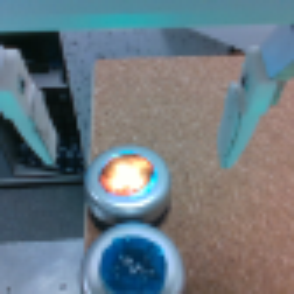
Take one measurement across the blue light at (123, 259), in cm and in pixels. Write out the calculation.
Physical span ≈ 6.0 cm
Opposite edges: (85, 259), (180, 259)
Apparent span = 180 - 85 = 95 px
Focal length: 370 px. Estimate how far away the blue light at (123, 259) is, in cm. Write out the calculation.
Depth = focal length * physical span / apparent span = 370 * 6.0 / 95 = 23.4 cm
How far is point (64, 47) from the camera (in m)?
1.024
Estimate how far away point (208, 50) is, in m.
1.070
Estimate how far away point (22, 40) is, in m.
1.634
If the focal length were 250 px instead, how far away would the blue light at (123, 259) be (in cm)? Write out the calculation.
Depth = focal length * physical span / apparent span = 250 * 6.0 / 95 = 15.8 cm
